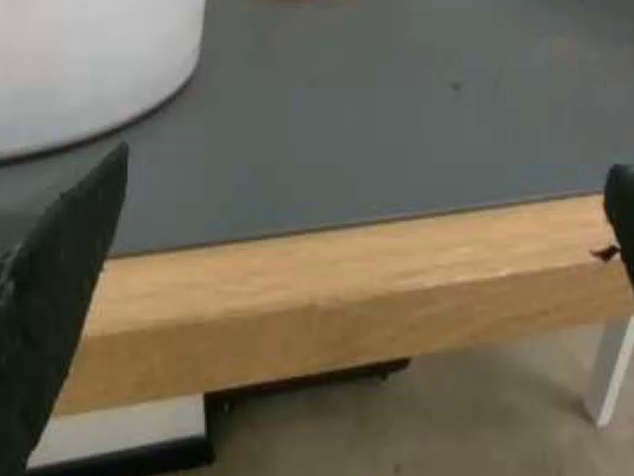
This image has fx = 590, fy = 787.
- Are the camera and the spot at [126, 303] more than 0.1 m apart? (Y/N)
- Y.
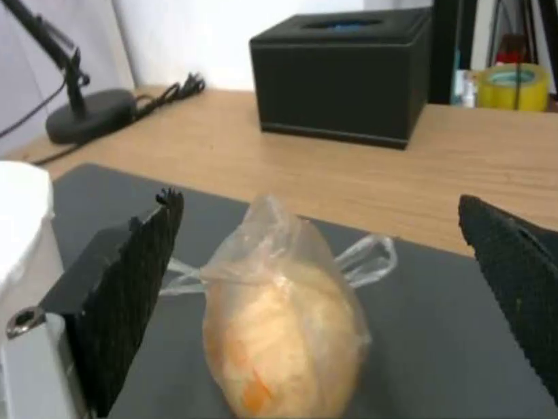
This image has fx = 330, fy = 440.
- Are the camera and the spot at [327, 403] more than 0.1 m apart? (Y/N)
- Y.
